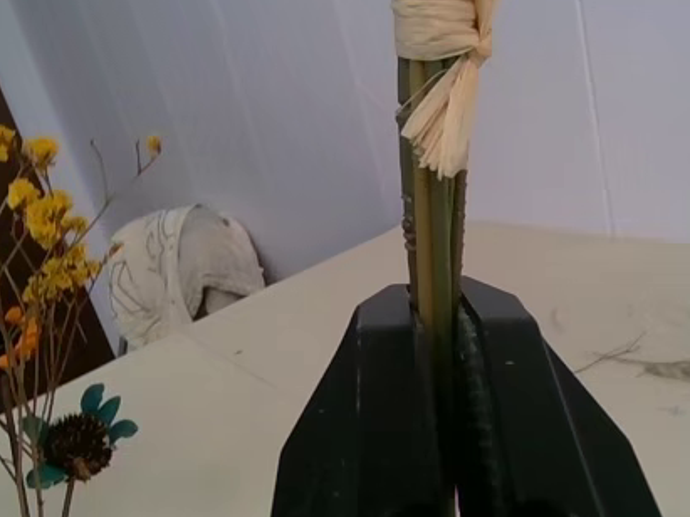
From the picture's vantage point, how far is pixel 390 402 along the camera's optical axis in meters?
0.067

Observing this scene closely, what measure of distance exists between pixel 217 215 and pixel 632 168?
0.906 m

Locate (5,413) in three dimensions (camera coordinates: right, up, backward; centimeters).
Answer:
(-13.6, -6.2, -26.8)

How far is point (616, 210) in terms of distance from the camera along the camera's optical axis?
0.687m

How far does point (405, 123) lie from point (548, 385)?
0.106 ft

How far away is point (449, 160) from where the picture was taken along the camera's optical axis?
0.072 metres

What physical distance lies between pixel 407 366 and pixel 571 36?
651 millimetres

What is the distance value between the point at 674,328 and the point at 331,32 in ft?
1.979

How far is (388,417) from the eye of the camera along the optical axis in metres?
0.065

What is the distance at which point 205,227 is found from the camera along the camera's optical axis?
1.340 m

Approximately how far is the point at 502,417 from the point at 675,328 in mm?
495

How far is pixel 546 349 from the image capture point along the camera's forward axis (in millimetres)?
72

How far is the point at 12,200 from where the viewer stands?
0.233m

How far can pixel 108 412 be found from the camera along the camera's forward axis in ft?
0.930

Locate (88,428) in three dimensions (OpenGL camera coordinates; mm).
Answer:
(-105, -70, -274)

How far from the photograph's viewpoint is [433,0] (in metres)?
0.073

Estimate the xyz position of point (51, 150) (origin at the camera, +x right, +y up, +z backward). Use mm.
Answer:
(-106, 39, -243)

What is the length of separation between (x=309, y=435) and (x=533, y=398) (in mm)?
23
